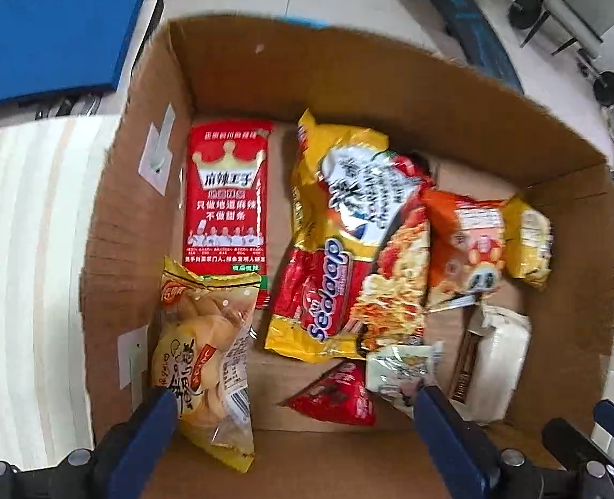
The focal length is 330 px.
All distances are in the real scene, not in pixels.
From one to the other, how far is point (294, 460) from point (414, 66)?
24.8 centimetres

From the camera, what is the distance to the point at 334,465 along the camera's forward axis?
17.3 cm

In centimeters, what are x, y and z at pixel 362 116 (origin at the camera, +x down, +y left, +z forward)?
(-9.7, -4.0, 22.4)

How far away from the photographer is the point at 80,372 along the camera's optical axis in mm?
202

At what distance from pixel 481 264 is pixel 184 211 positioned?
210 millimetres

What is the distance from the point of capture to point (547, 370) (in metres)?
0.223

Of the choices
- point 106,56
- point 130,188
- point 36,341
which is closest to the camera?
point 130,188

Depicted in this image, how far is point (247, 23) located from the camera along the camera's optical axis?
0.140 metres

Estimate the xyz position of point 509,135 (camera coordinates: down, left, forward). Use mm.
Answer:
(-92, -153, 207)

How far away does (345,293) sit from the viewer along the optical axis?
0.201 m

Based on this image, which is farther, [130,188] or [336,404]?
[336,404]

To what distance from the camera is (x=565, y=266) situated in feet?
0.751

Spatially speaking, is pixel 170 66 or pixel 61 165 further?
pixel 61 165

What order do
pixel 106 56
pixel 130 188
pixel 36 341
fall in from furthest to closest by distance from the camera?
pixel 106 56
pixel 36 341
pixel 130 188

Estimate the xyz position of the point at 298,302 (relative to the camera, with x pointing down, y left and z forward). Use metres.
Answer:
(0.034, 0.006, 0.209)

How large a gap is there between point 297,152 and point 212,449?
0.677 feet

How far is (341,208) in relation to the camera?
203 mm

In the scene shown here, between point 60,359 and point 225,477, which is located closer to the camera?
point 225,477

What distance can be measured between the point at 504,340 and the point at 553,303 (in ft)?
0.234

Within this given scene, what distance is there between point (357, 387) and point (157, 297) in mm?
148

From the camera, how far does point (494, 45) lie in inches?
48.01

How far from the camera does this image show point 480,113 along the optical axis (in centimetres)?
19.2

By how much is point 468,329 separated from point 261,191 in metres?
0.197
